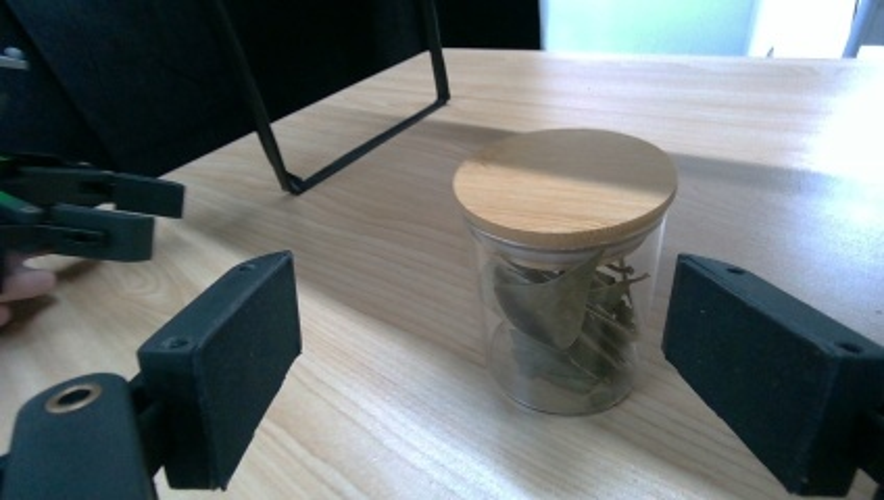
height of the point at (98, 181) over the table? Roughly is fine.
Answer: 60 mm.
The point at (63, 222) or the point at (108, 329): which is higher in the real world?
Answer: The point at (63, 222).
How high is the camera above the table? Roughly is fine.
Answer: 154 mm.
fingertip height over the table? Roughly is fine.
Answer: 82 mm.
